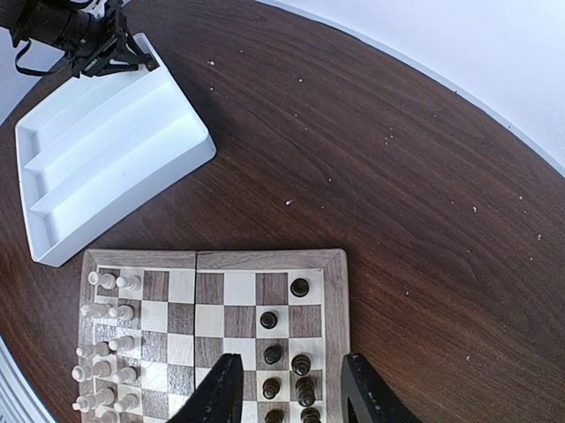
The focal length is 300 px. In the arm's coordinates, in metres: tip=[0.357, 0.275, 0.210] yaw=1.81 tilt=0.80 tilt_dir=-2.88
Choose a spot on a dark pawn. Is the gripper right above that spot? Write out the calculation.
Dark pawn: at (301, 361)
Where the gripper would land: (297, 341)
Offset right in the picture ≈ 0.003 m
Offset up in the picture ≈ -0.018 m
Picture right, in the arm's axes = (cos(yaw), sin(yaw)) = (cos(1.81), sin(1.81)) = (-0.237, 0.972)
Picture up, in the arm's axes = (-sin(yaw), cos(yaw)) = (-0.972, -0.237)
Move = offset right · picture right + offset up · picture up = 0.003 · (-0.237, 0.972) + (-0.018) · (-0.972, -0.237) = (0.017, 0.007) m
New position = tip + move = (0.357, 0.275) + (0.017, 0.007) = (0.374, 0.282) m
Distance to move = √(0.017² + 0.007²) = 0.018 m
Lined up (within 0.02 m)? 0.018 < 0.02, so yes
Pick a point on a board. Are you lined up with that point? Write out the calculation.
Board: at (199, 304)
Where the gripper would land: (297, 341)
Offset right in the picture ≈ -0.092 m
Offset up in the picture ≈ 0.034 m
Picture right, in the arm's axes = (cos(yaw), sin(yaw)) = (cos(1.81), sin(1.81)) = (-0.237, 0.972)
Picture up, in the arm's axes = (-sin(yaw), cos(yaw)) = (-0.972, -0.237)
Move = offset right · picture right + offset up · picture up = -0.092 · (-0.237, 0.972) + 0.034 · (-0.972, -0.237) = (-0.011, -0.097) m
New position = tip + move = (0.357, 0.275) + (-0.011, -0.097) = (0.346, 0.178) m
Distance to move = √((-0.011)² + (-0.097)²) = 0.098 m
Lined up (within 0.02 m)? 0.098 ≥ 0.02, so no
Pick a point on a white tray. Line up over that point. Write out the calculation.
White tray: at (110, 140)
Where the gripper would land: (297, 341)
Offset right in the picture ≈ -0.251 m
Offset up in the picture ≈ 0.244 m
Picture right, in the arm's axes = (cos(yaw), sin(yaw)) = (cos(1.81), sin(1.81)) = (-0.237, 0.972)
Picture up, in the arm's axes = (-sin(yaw), cos(yaw)) = (-0.972, -0.237)
Move = offset right · picture right + offset up · picture up = -0.251 · (-0.237, 0.972) + 0.244 · (-0.972, -0.237) = (-0.178, -0.302) m
New position = tip + move = (0.357, 0.275) + (-0.178, -0.302) = (0.179, -0.027) m
Distance to move = √((-0.178)² + (-0.302)²) = 0.351 m
Lined up to begin with (within 0.02 m)? 0.351 ≥ 0.02, so no
